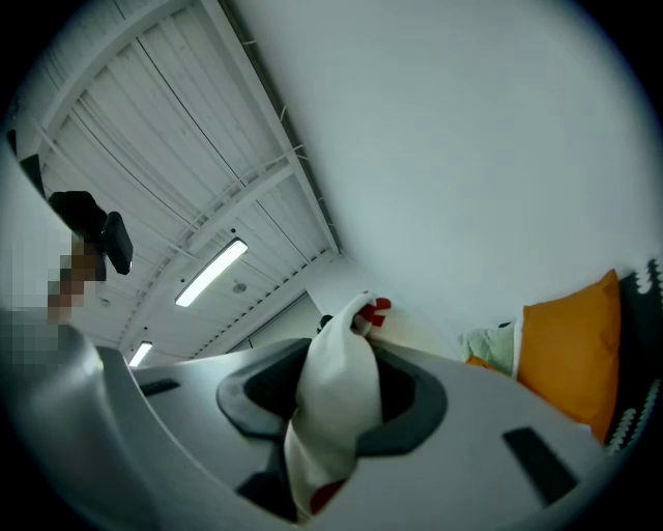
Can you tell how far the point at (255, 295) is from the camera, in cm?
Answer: Roughly 254.9 cm.
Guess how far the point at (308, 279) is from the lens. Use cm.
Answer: Maybe 276.2 cm.
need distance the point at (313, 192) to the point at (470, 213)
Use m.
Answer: approx 1.551 m
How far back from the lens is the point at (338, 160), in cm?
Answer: 93.5 cm.
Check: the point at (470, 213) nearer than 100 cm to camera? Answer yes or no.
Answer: yes
